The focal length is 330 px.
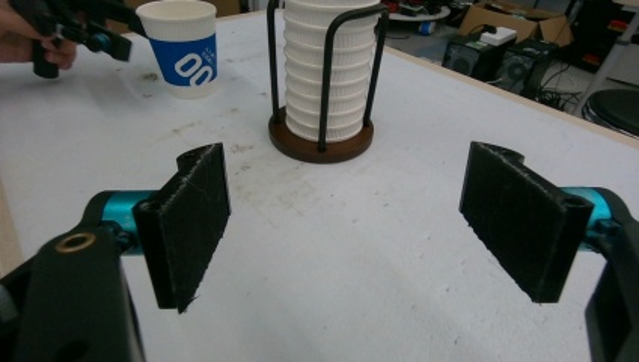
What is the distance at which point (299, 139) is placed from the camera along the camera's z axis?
1.019 ft

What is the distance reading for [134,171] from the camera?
28.3 centimetres

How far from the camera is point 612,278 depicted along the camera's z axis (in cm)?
6.5

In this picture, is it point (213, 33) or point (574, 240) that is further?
point (213, 33)

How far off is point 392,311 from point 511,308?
0.08m

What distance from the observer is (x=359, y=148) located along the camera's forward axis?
30.8 cm

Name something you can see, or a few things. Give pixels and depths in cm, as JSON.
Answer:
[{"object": "single cup", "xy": [181, 46], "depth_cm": 34.1}]

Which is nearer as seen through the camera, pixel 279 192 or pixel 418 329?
pixel 418 329

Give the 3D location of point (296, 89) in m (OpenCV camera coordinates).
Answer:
(-0.021, -0.079, 0.288)

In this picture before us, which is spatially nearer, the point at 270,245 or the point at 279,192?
the point at 270,245

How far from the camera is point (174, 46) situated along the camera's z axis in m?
0.34

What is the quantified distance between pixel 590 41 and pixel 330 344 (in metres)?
2.88

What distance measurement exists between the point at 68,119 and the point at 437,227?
0.38m

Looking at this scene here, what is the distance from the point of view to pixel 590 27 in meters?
2.15

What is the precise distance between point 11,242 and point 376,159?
286 mm

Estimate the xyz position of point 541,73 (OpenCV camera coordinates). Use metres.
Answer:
(1.093, -0.527, 1.598)

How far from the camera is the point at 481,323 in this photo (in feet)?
0.64

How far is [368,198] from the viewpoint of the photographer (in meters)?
0.27
